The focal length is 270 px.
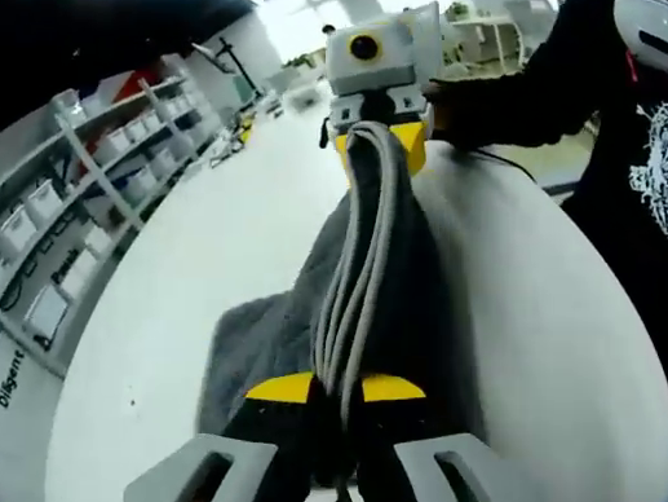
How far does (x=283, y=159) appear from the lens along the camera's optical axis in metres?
0.666

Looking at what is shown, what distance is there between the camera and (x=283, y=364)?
222mm

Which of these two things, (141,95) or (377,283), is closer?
(377,283)

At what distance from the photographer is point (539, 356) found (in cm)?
14.4

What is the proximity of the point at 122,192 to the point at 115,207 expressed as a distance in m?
0.198

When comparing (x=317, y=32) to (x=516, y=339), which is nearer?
(x=516, y=339)

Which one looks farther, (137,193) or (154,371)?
(137,193)

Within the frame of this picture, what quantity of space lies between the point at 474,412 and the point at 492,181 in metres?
0.253

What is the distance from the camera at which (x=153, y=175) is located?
8.886 feet

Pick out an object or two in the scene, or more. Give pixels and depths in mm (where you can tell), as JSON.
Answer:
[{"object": "grey towel", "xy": [410, 291]}, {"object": "white table", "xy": [197, 278], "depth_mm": 440}]

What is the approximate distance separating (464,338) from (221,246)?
43.2 cm

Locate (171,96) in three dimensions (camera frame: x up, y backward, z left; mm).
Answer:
(2709, -3627, 2839)

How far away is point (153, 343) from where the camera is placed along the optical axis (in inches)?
14.51

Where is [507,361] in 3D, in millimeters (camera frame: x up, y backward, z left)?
(-78, -155, -123)

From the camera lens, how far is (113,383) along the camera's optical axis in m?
0.347

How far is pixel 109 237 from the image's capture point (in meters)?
1.995

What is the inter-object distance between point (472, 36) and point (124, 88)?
5888 mm

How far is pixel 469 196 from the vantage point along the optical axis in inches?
11.16
